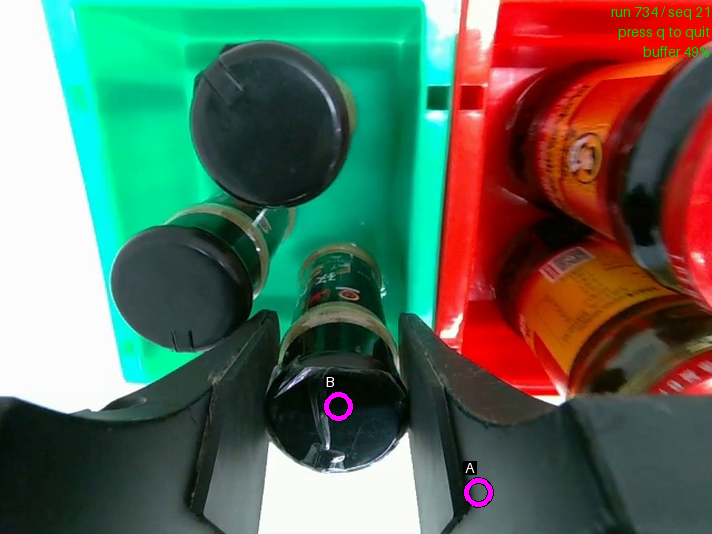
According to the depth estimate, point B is 0.120 m from the camera.
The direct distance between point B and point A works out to 0.061 m.
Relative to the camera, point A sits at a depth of 0.063 m.
